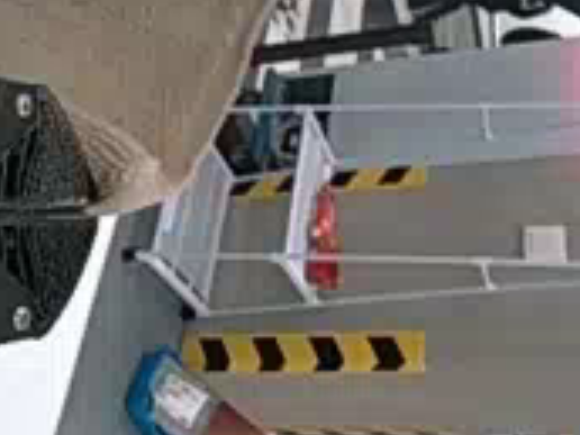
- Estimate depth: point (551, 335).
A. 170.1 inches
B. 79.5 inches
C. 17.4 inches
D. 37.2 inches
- B
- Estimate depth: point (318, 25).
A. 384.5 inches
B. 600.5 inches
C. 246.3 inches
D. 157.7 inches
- D
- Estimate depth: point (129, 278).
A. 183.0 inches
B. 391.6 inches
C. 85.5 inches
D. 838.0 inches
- C
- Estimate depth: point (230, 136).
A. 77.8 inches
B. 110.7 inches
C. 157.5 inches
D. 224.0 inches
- B
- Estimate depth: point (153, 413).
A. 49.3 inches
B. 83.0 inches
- B
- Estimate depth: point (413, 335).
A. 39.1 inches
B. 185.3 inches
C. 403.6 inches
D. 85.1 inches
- D
